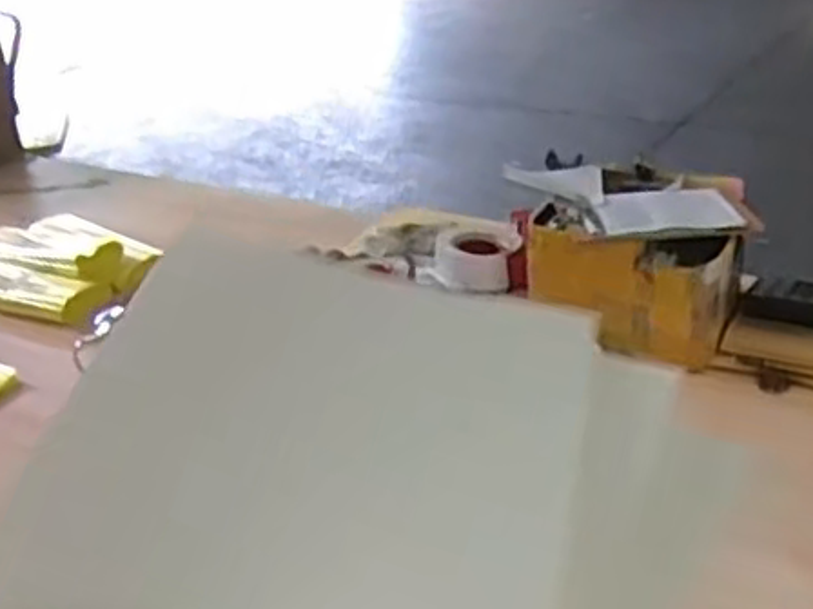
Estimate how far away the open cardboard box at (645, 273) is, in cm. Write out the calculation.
Edges: (524, 228), (762, 228)
Actual span ≈ 30.4 cm
Span in pixels = 762 - 524 = 238 px
Focal length ≈ 1100 px
Depth = focal length × actual span / span in pixels = 1100 × 30.4 / 238 = 140.5 cm
